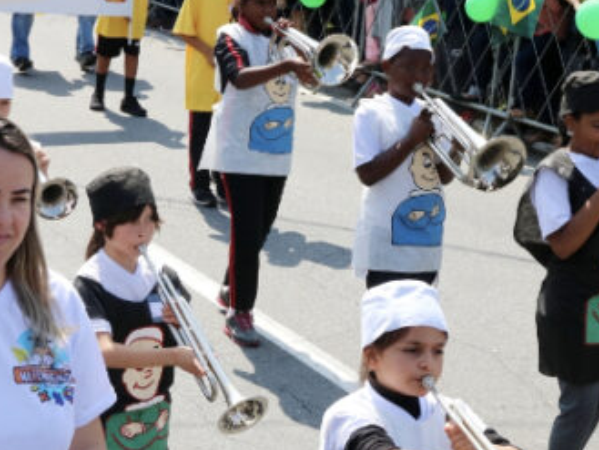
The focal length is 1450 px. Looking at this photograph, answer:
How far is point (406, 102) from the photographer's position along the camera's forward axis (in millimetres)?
6552

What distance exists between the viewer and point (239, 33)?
26.8 ft

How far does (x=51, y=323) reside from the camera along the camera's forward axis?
3.32m

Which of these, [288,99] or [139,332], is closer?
[139,332]

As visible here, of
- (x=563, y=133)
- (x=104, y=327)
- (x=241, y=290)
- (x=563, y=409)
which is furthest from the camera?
(x=563, y=133)

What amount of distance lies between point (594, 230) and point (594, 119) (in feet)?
1.37

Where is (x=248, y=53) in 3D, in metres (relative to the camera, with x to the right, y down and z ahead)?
(-0.29, -0.96, 8.13)

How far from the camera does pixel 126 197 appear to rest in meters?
4.64

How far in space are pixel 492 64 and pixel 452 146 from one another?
6.48 meters

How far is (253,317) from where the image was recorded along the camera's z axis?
7977 millimetres

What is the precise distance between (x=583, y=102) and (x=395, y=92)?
1269 mm

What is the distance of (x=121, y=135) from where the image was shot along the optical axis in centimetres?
1210

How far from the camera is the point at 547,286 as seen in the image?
5.60m

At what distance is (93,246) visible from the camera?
4.82 m

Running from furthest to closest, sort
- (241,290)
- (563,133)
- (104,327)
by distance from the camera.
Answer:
(563,133) > (241,290) > (104,327)

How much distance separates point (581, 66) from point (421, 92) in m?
5.53

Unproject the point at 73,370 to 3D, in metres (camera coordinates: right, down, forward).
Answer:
(-0.52, 0.34, 3.36)

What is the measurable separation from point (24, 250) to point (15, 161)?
0.69ft

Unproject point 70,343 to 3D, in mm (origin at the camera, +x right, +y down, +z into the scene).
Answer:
(-535, 276, 3378)

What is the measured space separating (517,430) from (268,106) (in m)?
2.35

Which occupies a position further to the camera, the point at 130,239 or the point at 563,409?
the point at 563,409

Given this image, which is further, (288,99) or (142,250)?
(288,99)

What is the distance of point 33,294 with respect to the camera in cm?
334
